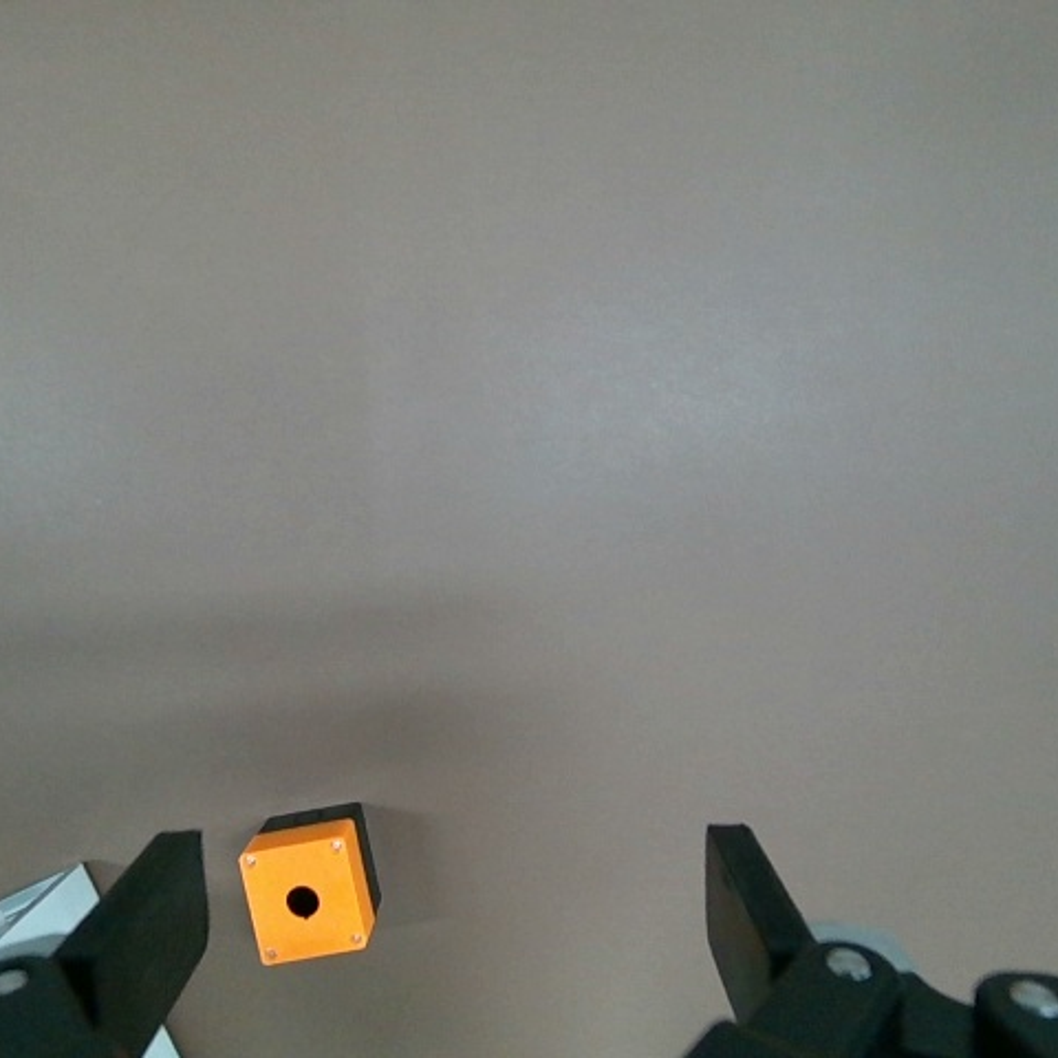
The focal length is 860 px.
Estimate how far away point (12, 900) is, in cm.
60.1
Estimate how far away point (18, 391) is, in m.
0.599
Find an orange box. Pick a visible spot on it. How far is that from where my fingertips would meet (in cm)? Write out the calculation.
Where the fingertips would meet: pixel (456, 843), depth: about 16.4 cm
Orange box: pixel (309, 865), depth: about 55.7 cm
Forward = object depth - fingertip depth = 55.7 - 16.4 = 39.3 cm
Right of the fingertips: about -12.2 cm
Down from the fingertips: about 15.9 cm
Straight-line distance = sqrt(forward^2 + right^2 + down^2) = sqrt(39.3^2 + (-12.2)^2 + 15.9^2) = 44.1 cm
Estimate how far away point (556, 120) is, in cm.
57.5
